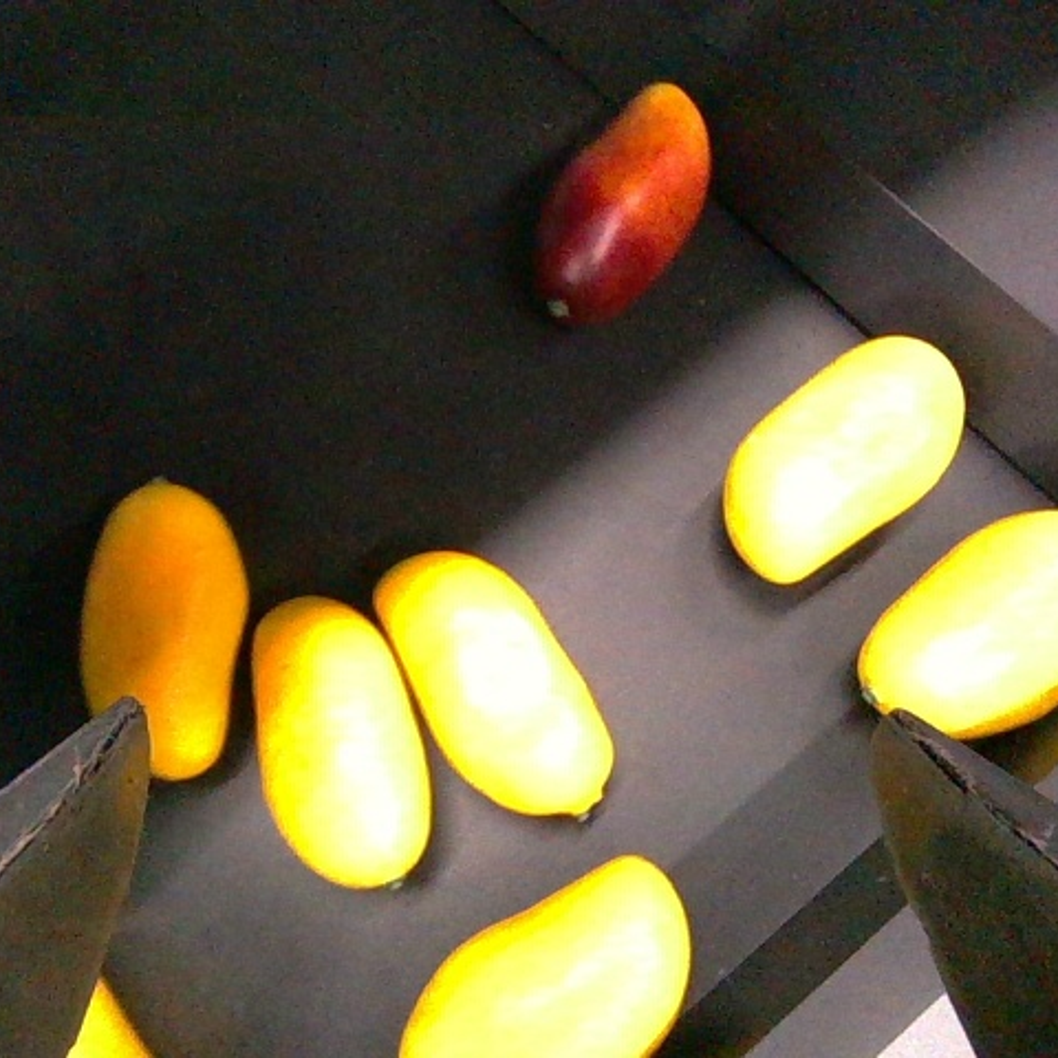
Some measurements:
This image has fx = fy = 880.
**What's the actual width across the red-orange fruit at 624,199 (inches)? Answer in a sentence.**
The red-orange fruit at 624,199 is approximately 2.5 inches in width.

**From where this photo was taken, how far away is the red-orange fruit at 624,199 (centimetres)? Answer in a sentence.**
Along the camera's viewing axis, the red-orange fruit at 624,199 is 37.3 centimetres out.

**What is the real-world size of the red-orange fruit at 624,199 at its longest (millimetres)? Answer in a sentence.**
The physical length of the red-orange fruit at 624,199 comes to roughly 103 millimetres.

